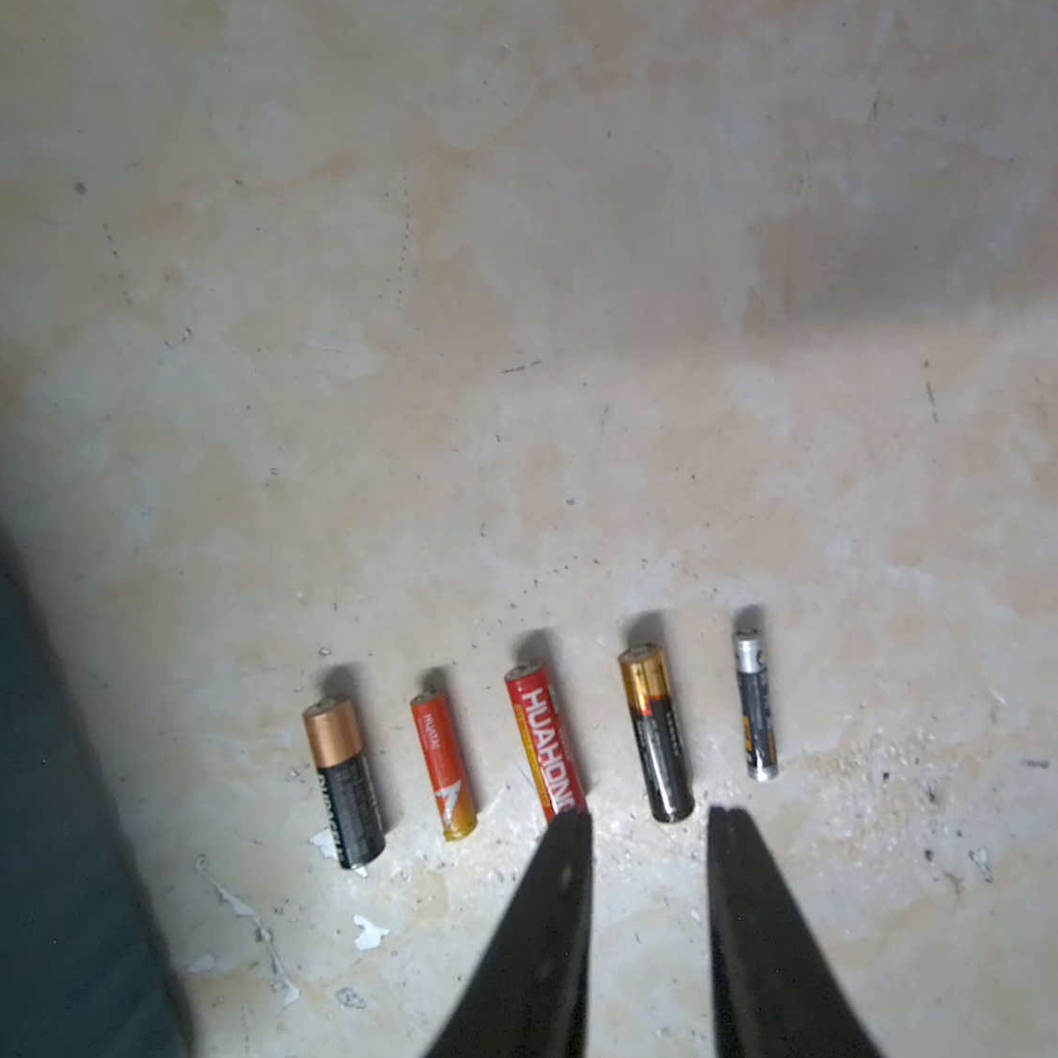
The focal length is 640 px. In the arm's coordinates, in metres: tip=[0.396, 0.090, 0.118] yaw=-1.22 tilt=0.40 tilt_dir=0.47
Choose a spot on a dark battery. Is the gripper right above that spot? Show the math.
Dark battery: at (643, 660)
Where the gripper would land: (652, 649)
Offset right in the image ~ -0.002 m
Offset up in the image ~ -0.002 m
Image right, in the arm's axes = (cos(yaw), sin(yaw)) = (cos(-1.22), sin(-1.22)) = (0.344, -0.939)
Image up, in the arm's axes = (-sin(yaw), cos(yaw)) = (0.939, 0.344)
Move = offset right * image right + offset up * image up = -0.002 * (0.344, -0.939) + (-0.002) * (0.939, 0.344) = (-0.003, 0.001) m
Goal = tip + move = (0.396, 0.090) + (-0.003, 0.001) = (0.393, 0.091) m
Distance to move = sqrt((-0.003)**2 + 0.001**2) = 0.003 m
Lined up (within 0.02 m)? 0.003 < 0.02, so yes
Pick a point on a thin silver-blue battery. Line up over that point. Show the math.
Thin silver-blue battery: at (750, 649)
Where the gripper would land: (652, 649)
Offset right in the image ~ 0.029 m
Offset up in the image ~ 0.001 m
Image right, in the arm's axes = (cos(yaw), sin(yaw)) = (cos(-1.22), sin(-1.22)) = (0.344, -0.939)
Image up, in the arm's axes = (-sin(yaw), cos(yaw)) = (0.939, 0.344)
Move = offset right * image right + offset up * image up = 0.029 * (0.344, -0.939) + 0.001 * (0.939, 0.344) = (0.011, -0.027) m
Goal = tip + move = (0.396, 0.090) + (0.011, -0.027) = (0.407, 0.063) m
Distance to move = sqrt(0.011**2 + (-0.027)**2) = 0.029 m
Lined up before moving (within 0.02 m)? 0.029 >= 0.02, so no
